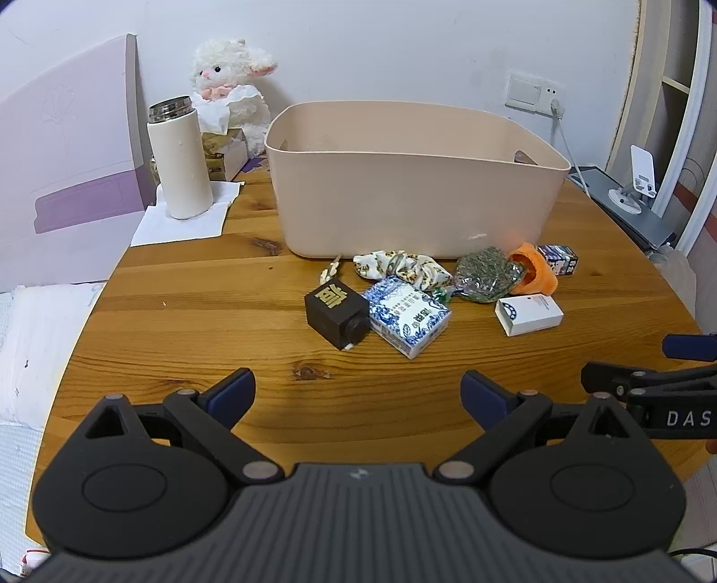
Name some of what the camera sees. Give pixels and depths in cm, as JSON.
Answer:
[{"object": "black cube box", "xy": [337, 311], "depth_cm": 23.9}, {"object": "orange toy", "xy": [535, 268], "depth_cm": 27.2}, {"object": "white box", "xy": [529, 314], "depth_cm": 26.4}, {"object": "green herb bag", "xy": [486, 273], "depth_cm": 28.8}, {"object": "white thermos", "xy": [181, 159], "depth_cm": 33.2}, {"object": "blue-and-white box", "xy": [405, 315], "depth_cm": 24.9}]

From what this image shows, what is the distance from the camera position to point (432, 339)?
0.253 meters

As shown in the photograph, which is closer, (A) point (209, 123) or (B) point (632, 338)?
(B) point (632, 338)

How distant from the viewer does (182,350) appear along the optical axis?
24.5 cm

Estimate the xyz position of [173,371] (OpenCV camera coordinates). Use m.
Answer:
(-0.147, 0.063, 0.230)

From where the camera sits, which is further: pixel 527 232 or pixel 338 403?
pixel 527 232

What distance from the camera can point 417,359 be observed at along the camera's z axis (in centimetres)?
24.8

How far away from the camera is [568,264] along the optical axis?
0.317m

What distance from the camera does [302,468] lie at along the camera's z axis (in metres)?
0.060

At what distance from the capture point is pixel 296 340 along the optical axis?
25.8 cm

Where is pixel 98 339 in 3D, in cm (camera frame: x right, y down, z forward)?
(-24.8, 4.6, 24.4)

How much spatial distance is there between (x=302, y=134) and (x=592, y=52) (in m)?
0.752

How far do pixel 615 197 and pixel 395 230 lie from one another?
25.87 inches

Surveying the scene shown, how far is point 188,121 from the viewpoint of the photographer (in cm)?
31.4

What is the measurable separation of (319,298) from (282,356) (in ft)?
0.173

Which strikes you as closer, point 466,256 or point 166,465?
point 166,465

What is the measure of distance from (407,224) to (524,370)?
0.521ft

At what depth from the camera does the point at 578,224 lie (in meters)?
0.415
